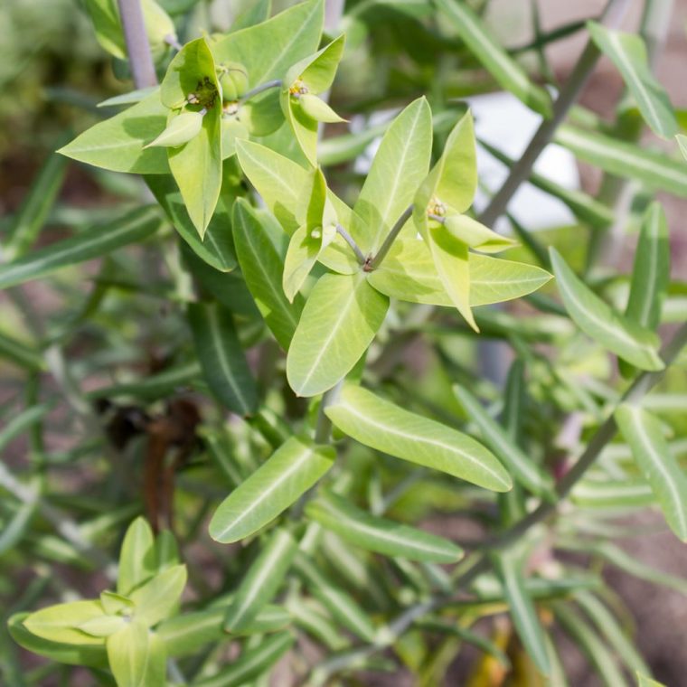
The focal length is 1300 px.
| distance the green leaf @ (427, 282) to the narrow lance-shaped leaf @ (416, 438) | 6.1 centimeters |
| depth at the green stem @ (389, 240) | 38.8 centimeters |
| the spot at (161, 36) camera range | 45.7 centimeters |
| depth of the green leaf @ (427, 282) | 39.1 centimeters |
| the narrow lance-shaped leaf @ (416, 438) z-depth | 42.6 centimeters |
